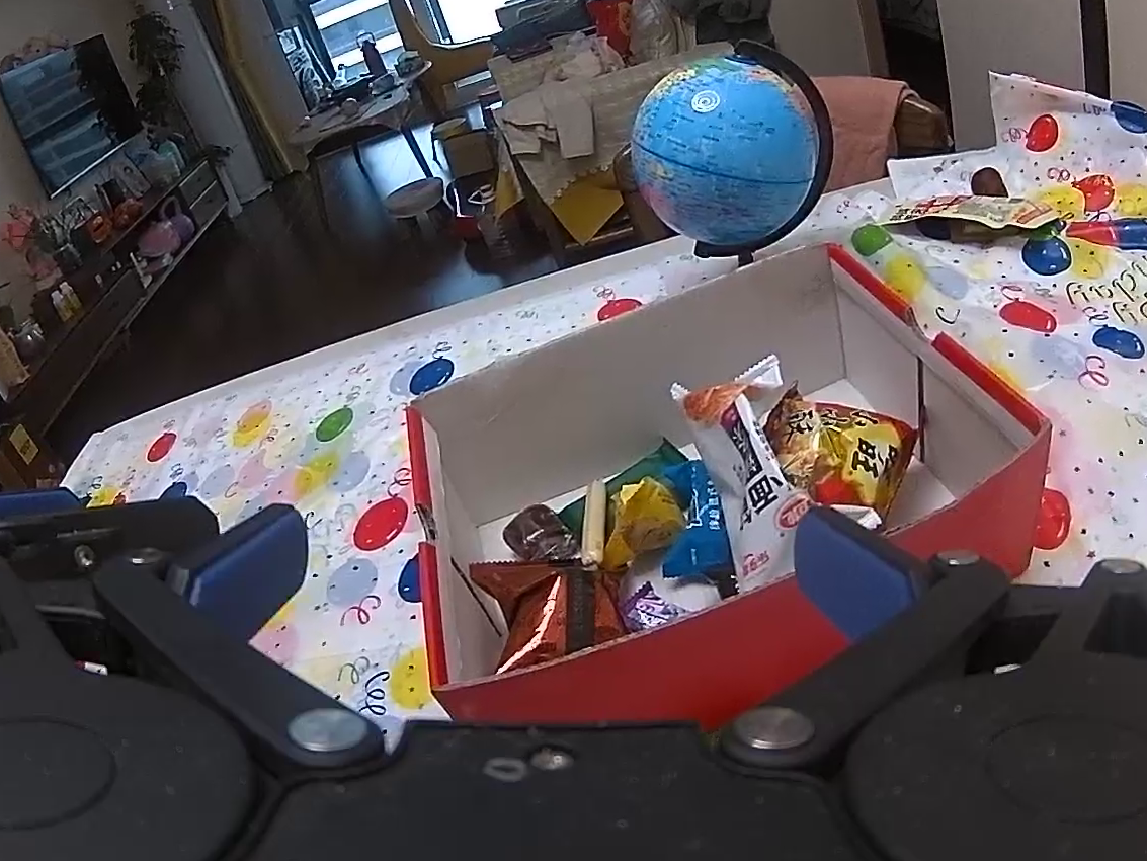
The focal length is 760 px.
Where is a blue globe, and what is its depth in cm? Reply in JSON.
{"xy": [724, 138], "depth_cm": 47.2}
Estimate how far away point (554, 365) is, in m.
0.447
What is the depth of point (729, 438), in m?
0.345
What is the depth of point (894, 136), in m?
0.851
